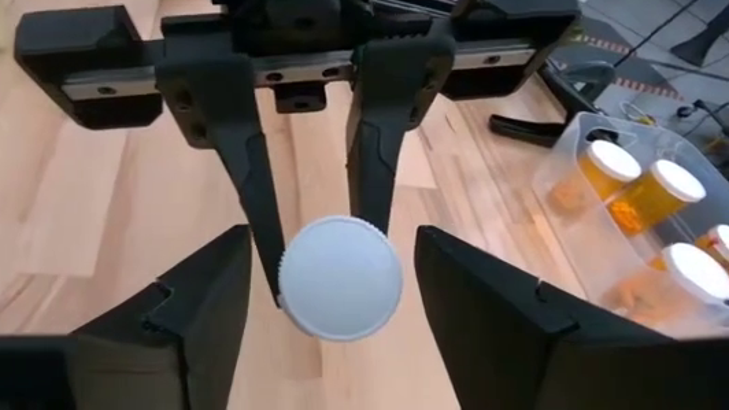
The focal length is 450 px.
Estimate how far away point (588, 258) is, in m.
0.377
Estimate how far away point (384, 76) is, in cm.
14.2
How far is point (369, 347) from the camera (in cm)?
28.6
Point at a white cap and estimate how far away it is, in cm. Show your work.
Position in the image: (339, 276)
Endpoints: (340, 215), (340, 340)
Apparent size = 340 - 215 = 125 px
True size ≈ 2.6 cm
Distance from the camera = focal length · true size / apparent size = 450 · 2.6 / 125 = 9.4 cm
